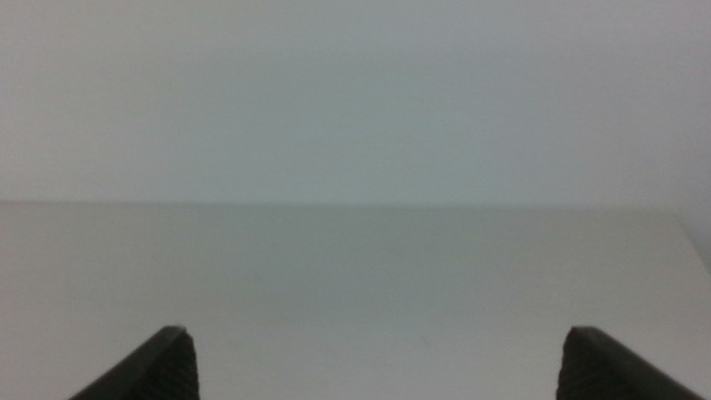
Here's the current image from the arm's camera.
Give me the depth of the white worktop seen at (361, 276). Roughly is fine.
Close to 57 cm.
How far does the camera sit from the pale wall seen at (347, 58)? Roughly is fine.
Looks like 62 cm.
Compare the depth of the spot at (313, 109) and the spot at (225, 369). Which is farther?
I'd go with the spot at (313, 109).
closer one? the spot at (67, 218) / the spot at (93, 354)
The spot at (93, 354) is in front.
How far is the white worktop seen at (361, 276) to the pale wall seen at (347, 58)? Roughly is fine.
Just about 21 cm.
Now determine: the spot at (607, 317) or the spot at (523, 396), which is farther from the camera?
The spot at (607, 317) lies farther out.
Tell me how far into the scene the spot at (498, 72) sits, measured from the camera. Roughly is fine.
Estimated at 61 cm.
